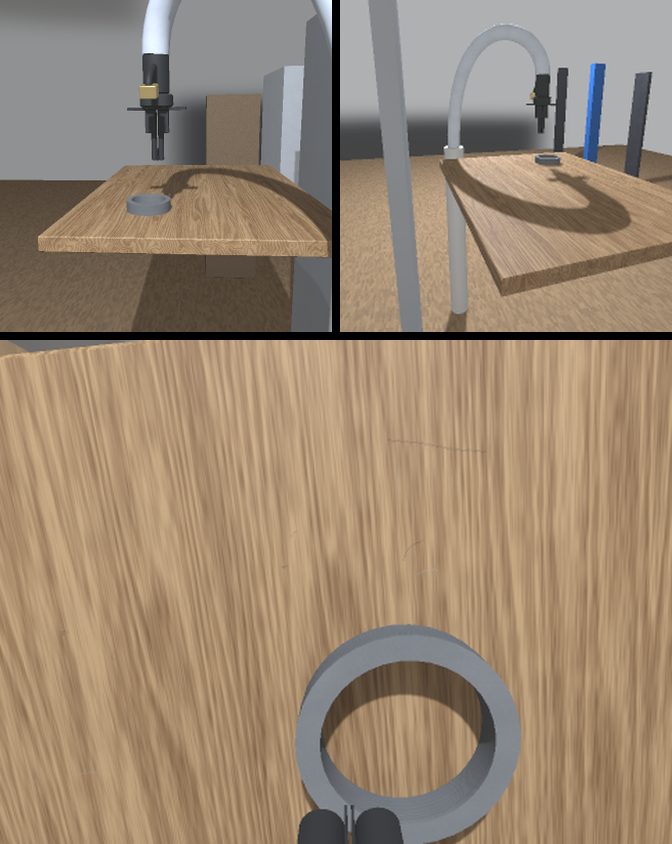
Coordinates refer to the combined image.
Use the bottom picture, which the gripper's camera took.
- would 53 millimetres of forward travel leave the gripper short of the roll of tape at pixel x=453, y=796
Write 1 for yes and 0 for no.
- 1
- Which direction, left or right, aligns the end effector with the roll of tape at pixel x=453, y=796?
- right
